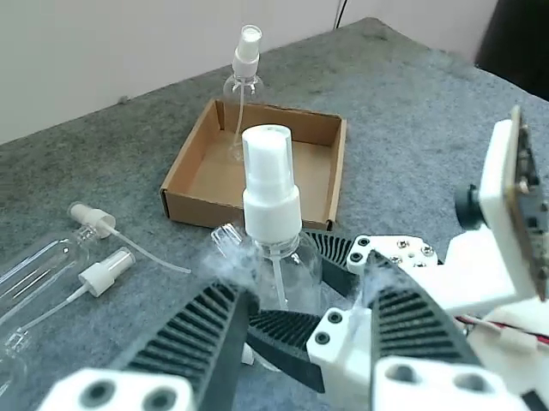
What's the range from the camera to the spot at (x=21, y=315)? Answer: 12 in
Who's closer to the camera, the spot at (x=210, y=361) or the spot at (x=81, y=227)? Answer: The spot at (x=210, y=361)
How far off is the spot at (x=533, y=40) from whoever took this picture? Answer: 44 in
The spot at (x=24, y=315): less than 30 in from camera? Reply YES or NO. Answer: YES
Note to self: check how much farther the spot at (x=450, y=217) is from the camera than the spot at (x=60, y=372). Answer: 4 in
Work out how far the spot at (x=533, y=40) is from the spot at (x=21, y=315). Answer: 54 in
